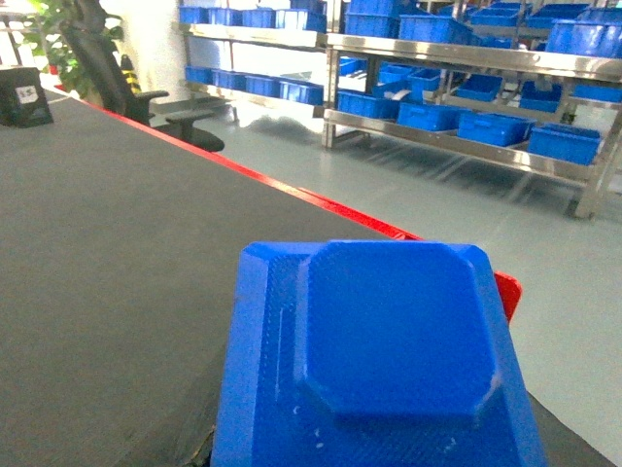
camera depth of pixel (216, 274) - 18.4in
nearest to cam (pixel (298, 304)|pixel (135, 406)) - Pixel (298, 304)
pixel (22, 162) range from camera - 30.3in
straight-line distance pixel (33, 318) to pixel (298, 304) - 17.2in
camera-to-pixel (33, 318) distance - 15.3in
